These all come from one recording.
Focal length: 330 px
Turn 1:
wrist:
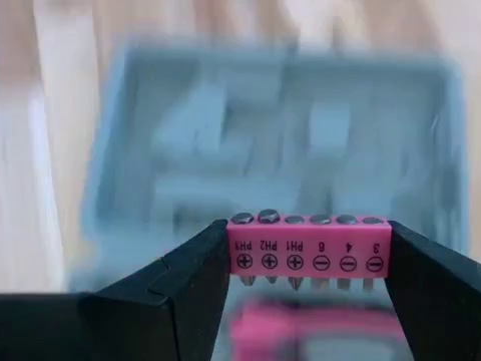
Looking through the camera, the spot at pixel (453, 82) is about 0.19 m away.
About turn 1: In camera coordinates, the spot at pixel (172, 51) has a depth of 0.21 m.
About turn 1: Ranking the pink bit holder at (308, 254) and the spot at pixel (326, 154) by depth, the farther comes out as the spot at pixel (326, 154).
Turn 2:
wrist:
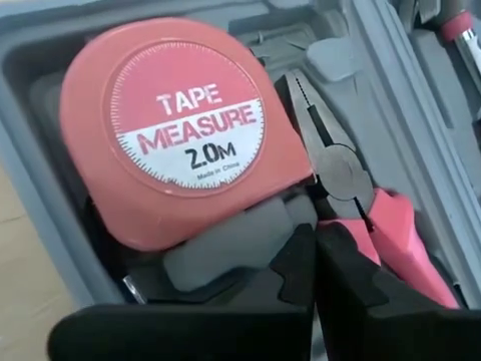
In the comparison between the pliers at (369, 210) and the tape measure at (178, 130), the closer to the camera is the tape measure.
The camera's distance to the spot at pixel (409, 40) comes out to 0.14 m.
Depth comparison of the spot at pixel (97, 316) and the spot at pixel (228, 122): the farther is the spot at pixel (228, 122).
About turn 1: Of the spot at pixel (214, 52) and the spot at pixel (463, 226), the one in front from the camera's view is the spot at pixel (463, 226).
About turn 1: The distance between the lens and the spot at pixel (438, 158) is 0.18 m.
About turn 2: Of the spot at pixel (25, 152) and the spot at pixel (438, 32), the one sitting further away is the spot at pixel (438, 32).
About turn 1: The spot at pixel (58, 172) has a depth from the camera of 0.21 m.
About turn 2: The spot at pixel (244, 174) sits 0.09 m from the camera.
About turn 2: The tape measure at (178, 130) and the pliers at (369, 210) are 0.07 m apart.
